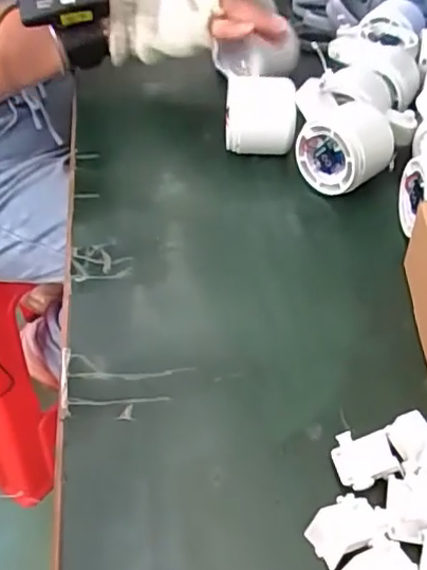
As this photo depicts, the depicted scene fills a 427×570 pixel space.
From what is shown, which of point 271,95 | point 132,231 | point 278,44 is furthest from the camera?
point 278,44

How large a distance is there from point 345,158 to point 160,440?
0.815ft

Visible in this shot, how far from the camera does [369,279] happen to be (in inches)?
16.41

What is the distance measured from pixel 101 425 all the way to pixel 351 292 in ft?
0.601

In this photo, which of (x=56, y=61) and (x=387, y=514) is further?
(x=56, y=61)

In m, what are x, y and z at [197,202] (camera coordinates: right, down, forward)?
(-0.012, -0.062, 0.485)

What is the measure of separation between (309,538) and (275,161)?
0.320 metres

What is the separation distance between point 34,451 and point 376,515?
33.59 inches

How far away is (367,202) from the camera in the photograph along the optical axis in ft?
1.586

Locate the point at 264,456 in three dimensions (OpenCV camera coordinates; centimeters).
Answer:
(2.7, 8.9, 32.3)

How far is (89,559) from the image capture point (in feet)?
0.912

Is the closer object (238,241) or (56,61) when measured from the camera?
(238,241)

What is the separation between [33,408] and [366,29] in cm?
73.1

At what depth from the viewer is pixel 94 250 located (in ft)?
1.405

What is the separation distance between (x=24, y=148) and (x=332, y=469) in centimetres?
57.6

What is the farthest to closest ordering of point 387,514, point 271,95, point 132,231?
point 271,95, point 132,231, point 387,514

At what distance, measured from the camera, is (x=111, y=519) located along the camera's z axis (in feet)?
0.951

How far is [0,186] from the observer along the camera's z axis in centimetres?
72.8

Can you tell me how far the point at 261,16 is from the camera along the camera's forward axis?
53.8 centimetres

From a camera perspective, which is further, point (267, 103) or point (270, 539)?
point (267, 103)

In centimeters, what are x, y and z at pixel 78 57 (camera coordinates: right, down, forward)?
(-11.5, -19.4, 55.6)

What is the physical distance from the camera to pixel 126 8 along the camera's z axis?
1.710 ft

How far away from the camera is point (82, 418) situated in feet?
1.076
